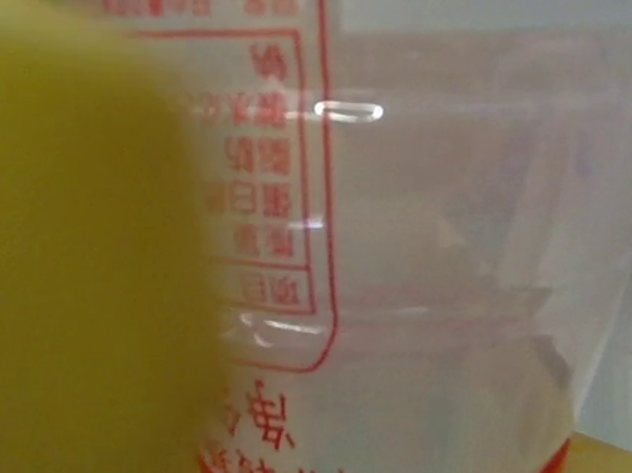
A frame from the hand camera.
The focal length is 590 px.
camera to the spot at pixel <339, 455> distance pls
Measure in cm.
Answer:
4.6
camera to the spot at pixel <611, 464> distance pls
Measure in cm.
Answer:
7.1
camera to the spot at pixel <360, 469> distance pls
Measure in cm.
Answer:
4.6
camera to the spot at pixel <620, 397> distance pls
Measure in cm.
Answer:
20.8
camera to the spot at pixel <631, 333> distance pls
Measure in cm.
Answer:
20.8
camera to the spot at pixel <586, 411> distance pls
Measure in cm.
Answer:
21.7
